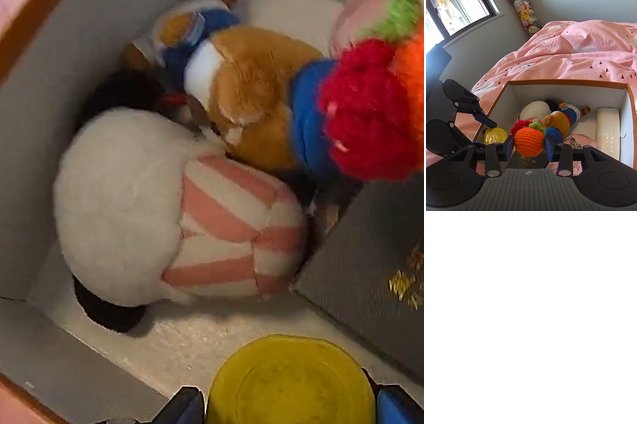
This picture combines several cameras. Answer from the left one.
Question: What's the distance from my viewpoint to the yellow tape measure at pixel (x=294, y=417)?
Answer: about 134 millimeters

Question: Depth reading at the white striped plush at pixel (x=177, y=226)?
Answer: about 199 millimeters

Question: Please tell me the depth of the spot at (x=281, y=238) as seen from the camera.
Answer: about 198 millimeters

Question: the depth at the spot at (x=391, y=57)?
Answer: about 115 millimeters

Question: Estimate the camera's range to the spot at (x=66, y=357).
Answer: about 234 millimeters

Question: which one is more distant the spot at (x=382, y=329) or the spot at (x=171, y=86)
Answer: the spot at (x=171, y=86)

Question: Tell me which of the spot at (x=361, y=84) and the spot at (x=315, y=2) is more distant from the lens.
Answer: the spot at (x=315, y=2)

